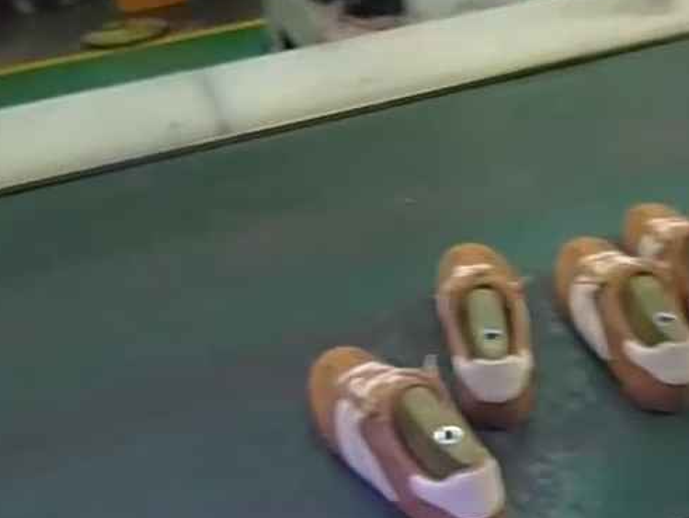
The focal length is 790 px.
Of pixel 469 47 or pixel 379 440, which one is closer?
pixel 379 440

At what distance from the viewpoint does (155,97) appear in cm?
119.3

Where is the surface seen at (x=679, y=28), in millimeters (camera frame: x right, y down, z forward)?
(585, -402, 1339)

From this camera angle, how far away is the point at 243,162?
1.04 meters

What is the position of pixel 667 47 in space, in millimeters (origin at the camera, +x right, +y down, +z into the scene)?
(568, -373, 1352)

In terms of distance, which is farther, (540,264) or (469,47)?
(469,47)

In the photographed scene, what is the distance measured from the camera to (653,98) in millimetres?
1248

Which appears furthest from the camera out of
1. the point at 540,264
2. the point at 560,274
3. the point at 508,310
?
the point at 540,264

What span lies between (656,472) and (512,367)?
140 mm

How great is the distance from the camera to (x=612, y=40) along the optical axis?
1.36 metres

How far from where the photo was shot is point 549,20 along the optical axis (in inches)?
54.19

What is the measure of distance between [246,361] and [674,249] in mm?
434

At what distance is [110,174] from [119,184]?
25 millimetres

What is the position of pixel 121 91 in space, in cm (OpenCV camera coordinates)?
(-31.7, -23.9, 117.7)

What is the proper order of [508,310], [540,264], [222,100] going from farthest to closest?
[222,100], [540,264], [508,310]

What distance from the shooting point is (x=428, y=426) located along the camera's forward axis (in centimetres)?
56.4

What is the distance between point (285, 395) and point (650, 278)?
1.227ft

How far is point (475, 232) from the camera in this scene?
93.9 cm

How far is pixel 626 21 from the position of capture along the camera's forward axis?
1.35 meters

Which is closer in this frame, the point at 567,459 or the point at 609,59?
the point at 567,459

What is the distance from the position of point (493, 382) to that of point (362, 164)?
45.4 centimetres

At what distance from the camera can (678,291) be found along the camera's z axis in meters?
0.70

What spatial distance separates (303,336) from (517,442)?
0.28 meters
